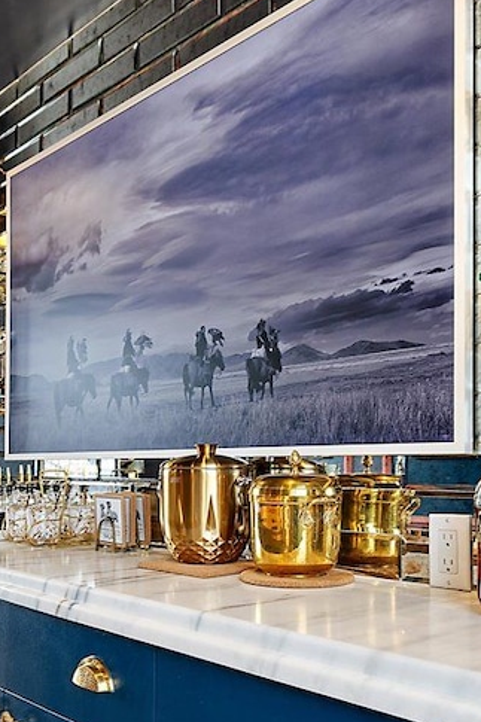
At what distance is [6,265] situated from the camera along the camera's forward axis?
2.44 metres

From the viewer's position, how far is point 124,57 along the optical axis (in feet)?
6.83

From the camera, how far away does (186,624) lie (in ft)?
3.18

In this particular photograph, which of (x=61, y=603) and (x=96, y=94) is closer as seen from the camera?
(x=61, y=603)

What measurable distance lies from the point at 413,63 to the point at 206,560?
90 cm

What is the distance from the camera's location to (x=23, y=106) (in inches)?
98.7

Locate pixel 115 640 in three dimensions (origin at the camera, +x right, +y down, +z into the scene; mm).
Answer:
(-181, 404, 1097)

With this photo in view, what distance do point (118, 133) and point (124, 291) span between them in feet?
1.29

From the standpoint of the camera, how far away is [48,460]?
218cm

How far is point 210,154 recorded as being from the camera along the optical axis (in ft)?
5.69

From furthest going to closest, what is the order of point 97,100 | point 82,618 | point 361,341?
point 97,100
point 361,341
point 82,618

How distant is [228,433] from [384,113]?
66 centimetres

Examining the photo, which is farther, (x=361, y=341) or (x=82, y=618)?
(x=361, y=341)

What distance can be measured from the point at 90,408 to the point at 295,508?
96 cm

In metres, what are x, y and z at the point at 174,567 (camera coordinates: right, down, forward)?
(-0.12, 0.36, 1.35)

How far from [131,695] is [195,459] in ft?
1.49

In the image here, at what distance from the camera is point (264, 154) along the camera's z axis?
1604 millimetres

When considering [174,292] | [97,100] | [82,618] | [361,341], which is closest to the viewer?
[82,618]

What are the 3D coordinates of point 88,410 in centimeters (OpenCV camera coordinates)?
(-39, 13, 204)

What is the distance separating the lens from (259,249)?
1595 millimetres

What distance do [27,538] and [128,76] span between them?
117 cm

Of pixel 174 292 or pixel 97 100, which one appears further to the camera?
pixel 97 100

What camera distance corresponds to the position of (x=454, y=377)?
1218 millimetres
